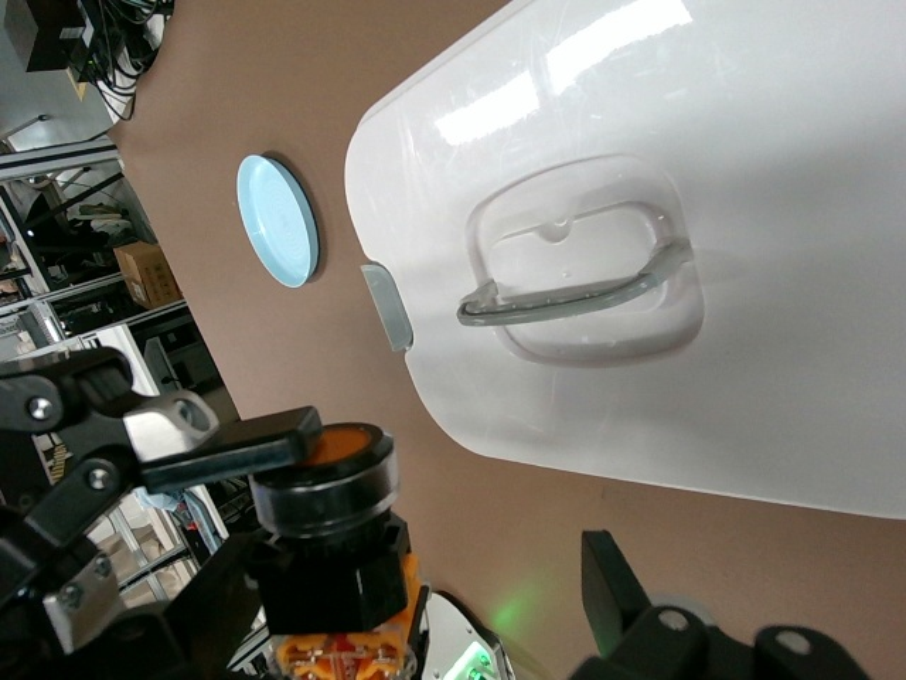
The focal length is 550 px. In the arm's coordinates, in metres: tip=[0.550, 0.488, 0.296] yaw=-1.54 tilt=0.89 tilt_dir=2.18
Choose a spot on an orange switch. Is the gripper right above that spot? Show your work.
Orange switch: at (334, 527)
Going straight down, the gripper lands at: (420, 541)
Gap right in the picture ≈ -0.012 m
Gap up in the picture ≈ 0.014 m
Picture right, in the arm's axes = (cos(yaw), sin(yaw)) = (cos(-1.54), sin(-1.54)) = (0.031, -1.000)
Picture up, in the arm's axes = (-sin(yaw), cos(yaw)) = (1.000, 0.031)
Move = gap right × picture right + gap up × picture up = -0.012 × (0.031, -1.000) + 0.014 × (1.000, 0.031) = (0.014, 0.012) m
New position = tip + move = (0.550, 0.488) + (0.014, 0.012) = (0.564, 0.500) m
Distance to move = √(0.014² + 0.012²) = 0.018 m
Lined up (within 0.02 m)? 0.018 < 0.02, so yes
